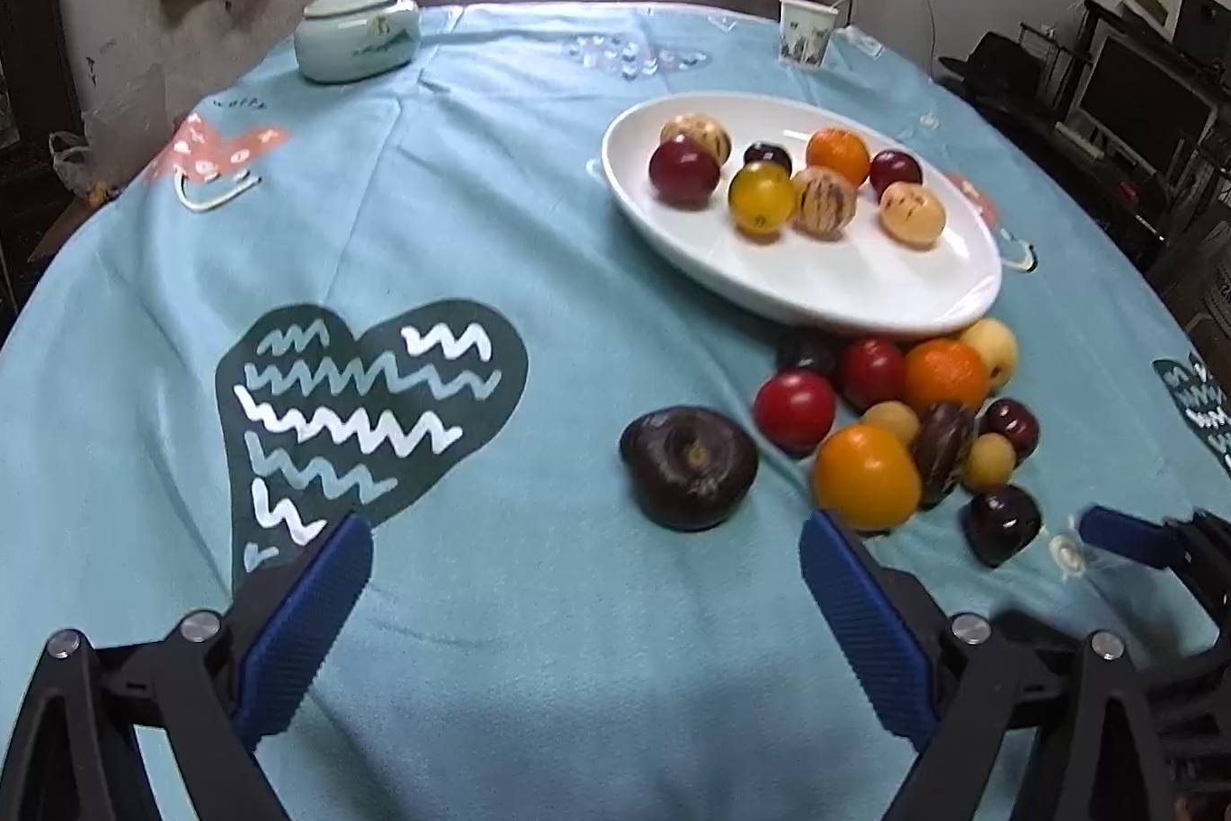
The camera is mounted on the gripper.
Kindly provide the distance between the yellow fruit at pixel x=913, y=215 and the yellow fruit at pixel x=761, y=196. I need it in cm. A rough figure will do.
11 cm

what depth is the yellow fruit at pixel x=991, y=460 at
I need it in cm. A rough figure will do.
Depth: 19 cm.

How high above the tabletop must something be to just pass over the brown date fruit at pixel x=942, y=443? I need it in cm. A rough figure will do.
Its top is 3 cm up.

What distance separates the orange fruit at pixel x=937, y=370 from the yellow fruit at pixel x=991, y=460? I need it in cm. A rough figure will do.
Straight line: 5 cm.

